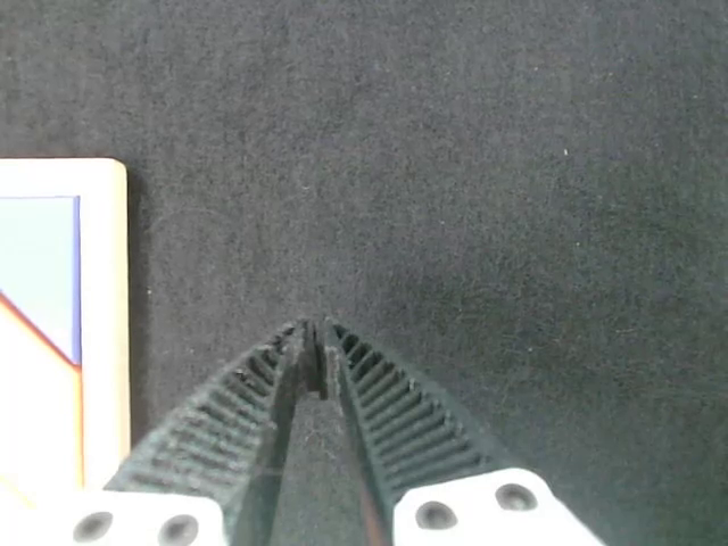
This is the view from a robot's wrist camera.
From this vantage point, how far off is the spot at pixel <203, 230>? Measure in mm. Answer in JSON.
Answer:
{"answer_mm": 156}
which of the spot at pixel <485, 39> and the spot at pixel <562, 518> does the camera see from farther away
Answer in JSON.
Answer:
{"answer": "spot at pixel <485, 39>"}
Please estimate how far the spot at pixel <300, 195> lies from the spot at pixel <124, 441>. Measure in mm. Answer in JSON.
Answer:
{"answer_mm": 88}
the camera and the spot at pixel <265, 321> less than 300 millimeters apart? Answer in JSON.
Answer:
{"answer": true}
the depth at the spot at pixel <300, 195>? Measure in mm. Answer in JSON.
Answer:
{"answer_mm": 156}
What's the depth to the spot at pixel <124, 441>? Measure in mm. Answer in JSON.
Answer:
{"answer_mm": 150}
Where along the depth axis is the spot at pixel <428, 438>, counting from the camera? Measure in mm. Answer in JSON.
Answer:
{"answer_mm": 89}
